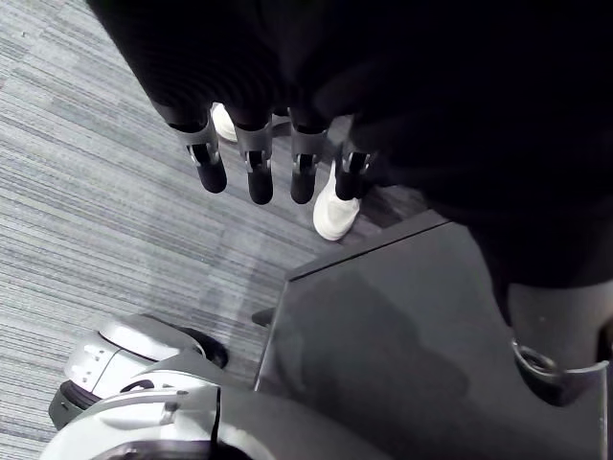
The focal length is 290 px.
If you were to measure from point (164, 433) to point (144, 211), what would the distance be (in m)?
0.548

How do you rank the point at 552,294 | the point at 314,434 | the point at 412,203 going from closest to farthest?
the point at 552,294 < the point at 314,434 < the point at 412,203

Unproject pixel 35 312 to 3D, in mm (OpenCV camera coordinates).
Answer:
(-459, 124, 475)

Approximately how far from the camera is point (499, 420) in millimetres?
117

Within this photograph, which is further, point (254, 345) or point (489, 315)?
point (254, 345)

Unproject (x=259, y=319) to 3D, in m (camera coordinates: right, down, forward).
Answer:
(-0.115, 0.171, 0.605)

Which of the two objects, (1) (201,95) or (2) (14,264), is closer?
(1) (201,95)

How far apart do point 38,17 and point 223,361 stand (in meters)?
0.756

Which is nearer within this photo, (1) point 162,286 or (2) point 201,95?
(2) point 201,95

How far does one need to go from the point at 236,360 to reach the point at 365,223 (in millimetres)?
433

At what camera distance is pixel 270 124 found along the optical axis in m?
0.140

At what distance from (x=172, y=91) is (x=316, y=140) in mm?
74

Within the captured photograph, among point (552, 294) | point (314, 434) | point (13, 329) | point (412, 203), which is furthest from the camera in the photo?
point (412, 203)

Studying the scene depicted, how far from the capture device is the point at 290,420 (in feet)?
0.386

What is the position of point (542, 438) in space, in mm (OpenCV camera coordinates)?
(81, 72, 102)

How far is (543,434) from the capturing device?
0.334ft

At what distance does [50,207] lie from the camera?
507mm

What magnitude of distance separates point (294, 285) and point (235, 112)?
325mm

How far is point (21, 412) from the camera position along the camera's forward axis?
1.458 ft

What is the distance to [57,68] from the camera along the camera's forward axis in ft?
1.783

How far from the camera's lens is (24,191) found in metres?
0.496

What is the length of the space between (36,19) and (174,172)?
1.255 ft

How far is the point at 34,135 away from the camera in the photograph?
1.683 feet
